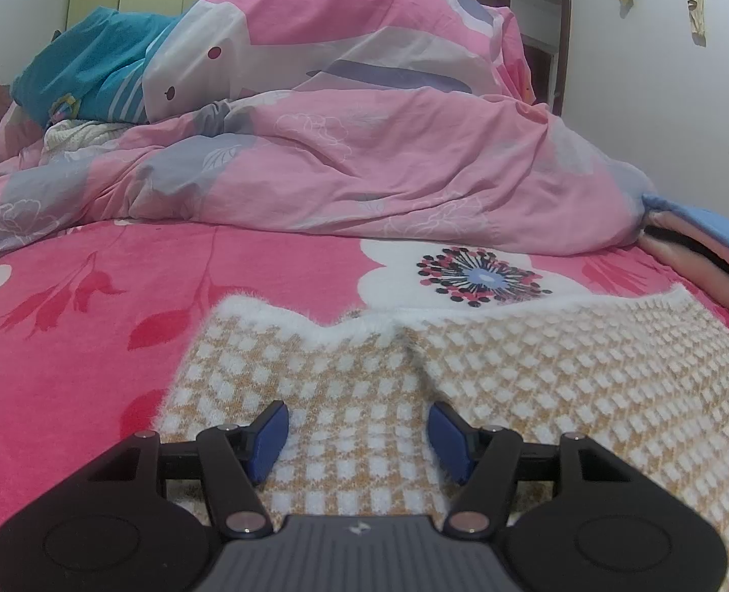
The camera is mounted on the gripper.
Straight-line distance, the pink flowered bedsheet seen at (102, 291) to the teal cloth seen at (86, 68)?
A. 29.8cm B. 49.0cm
-> B
Straight-line distance, the spot at pixel (286, 467) to the bunched pink duvet seen at (355, 154)?
A. 42.8cm B. 21.5cm
-> A
Straight-line distance, the spot at pixel (102, 387) to the fuzzy tan-and-white checked garment seen at (558, 372)?
A. 119.2cm B. 54.3cm C. 11.3cm D. 24.7cm
-> D
Straight-line distance, the spot at pixel (502, 442) to the spot at pixel (397, 89)?
A. 16.1cm B. 54.2cm C. 29.5cm D. 8.8cm
-> B
